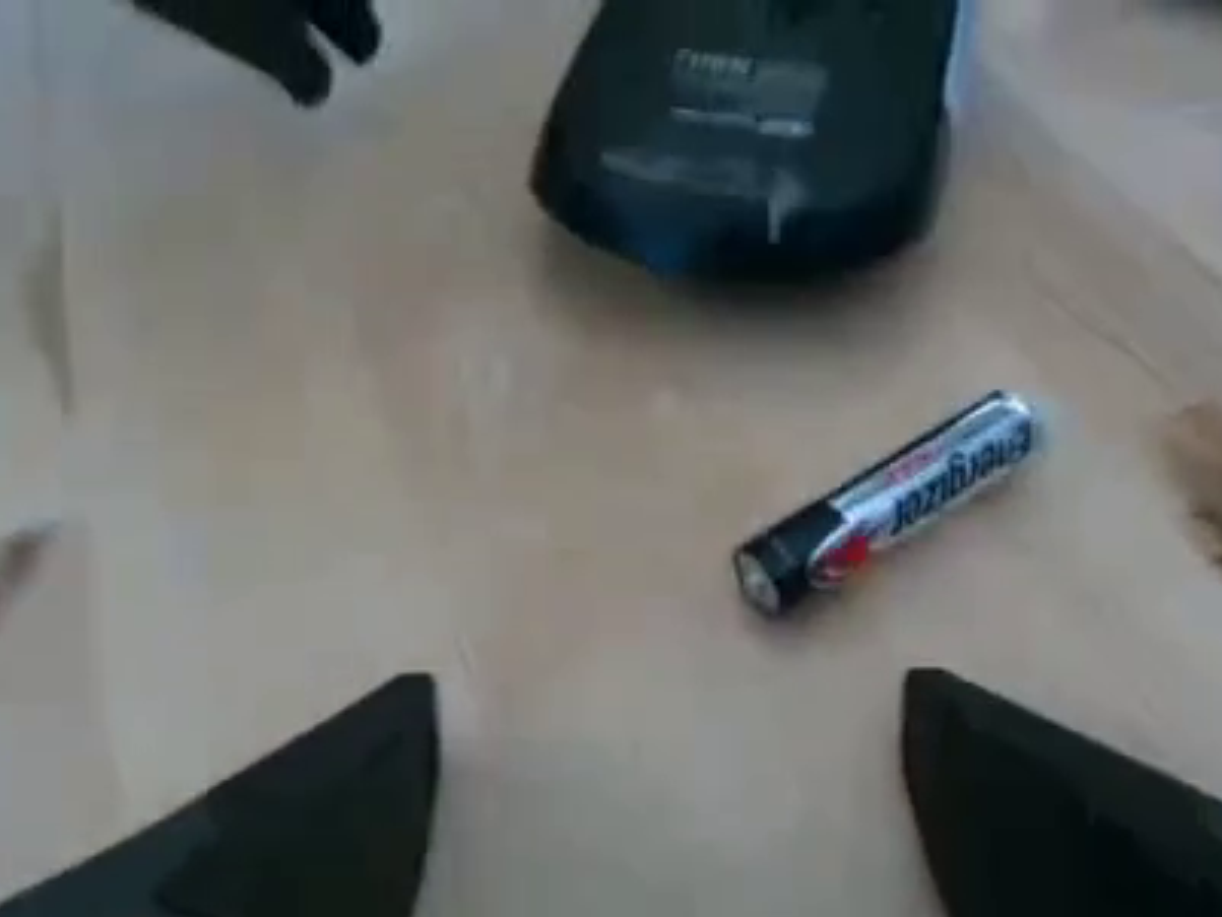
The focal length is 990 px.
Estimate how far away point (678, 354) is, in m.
0.147
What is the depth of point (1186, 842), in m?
0.066
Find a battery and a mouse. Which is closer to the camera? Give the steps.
Battery: pixel (802, 559), depth ≈ 11.6 cm
Mouse: pixel (742, 147), depth ≈ 13.7 cm
Depths: 11.6 < 13.7
Answer: battery
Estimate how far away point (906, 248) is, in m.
0.141
